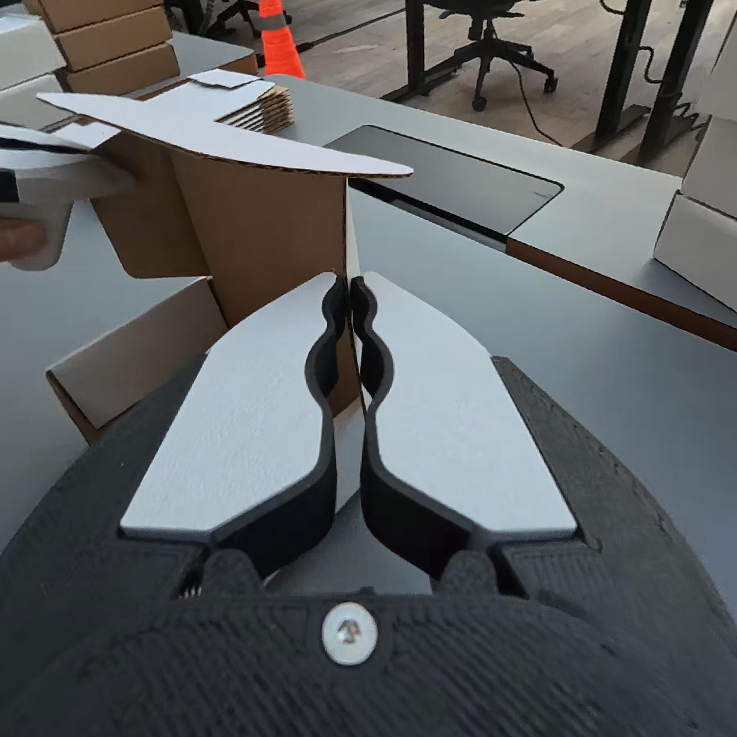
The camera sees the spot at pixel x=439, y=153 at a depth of 18 in.
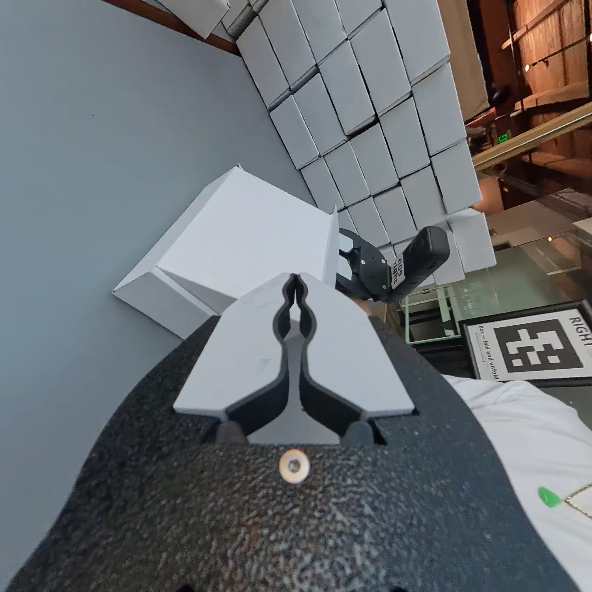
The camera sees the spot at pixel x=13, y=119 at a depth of 6 in.
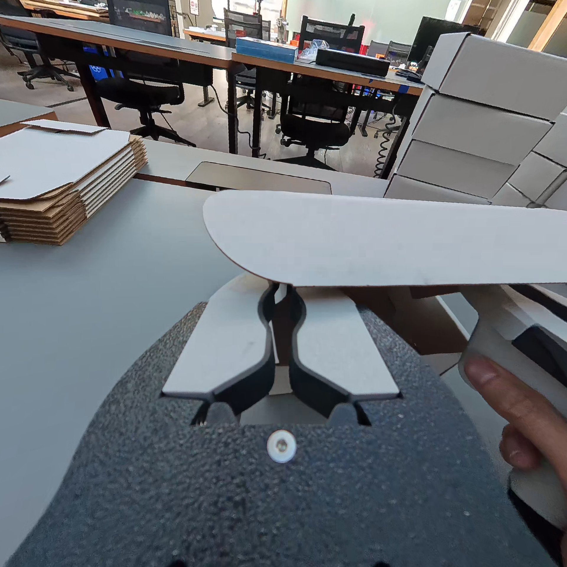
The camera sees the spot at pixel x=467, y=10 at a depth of 189 in.
